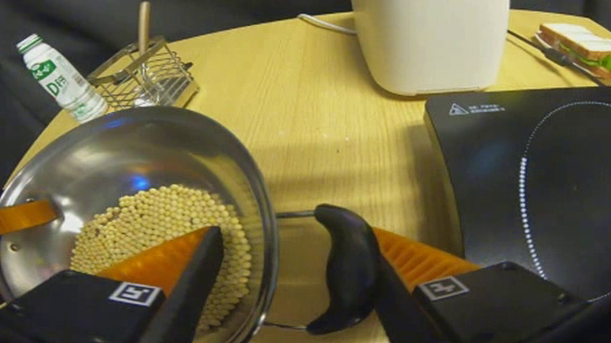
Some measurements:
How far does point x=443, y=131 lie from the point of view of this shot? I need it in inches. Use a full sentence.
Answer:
From the lens, point x=443, y=131 is about 6.4 inches away.
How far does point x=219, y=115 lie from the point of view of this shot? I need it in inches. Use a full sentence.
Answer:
From the lens, point x=219, y=115 is about 11.6 inches away.
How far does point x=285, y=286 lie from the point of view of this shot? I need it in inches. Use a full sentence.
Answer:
From the lens, point x=285, y=286 is about 6.6 inches away.
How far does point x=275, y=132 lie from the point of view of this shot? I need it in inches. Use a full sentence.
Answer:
From the lens, point x=275, y=132 is about 10.1 inches away.
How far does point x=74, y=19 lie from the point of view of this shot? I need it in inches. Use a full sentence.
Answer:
From the lens, point x=74, y=19 is about 15.3 inches away.
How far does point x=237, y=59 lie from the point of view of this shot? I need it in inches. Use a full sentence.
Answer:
From the lens, point x=237, y=59 is about 14.6 inches away.
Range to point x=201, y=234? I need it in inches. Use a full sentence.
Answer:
The distance from the camera to point x=201, y=234 is 5.4 inches.
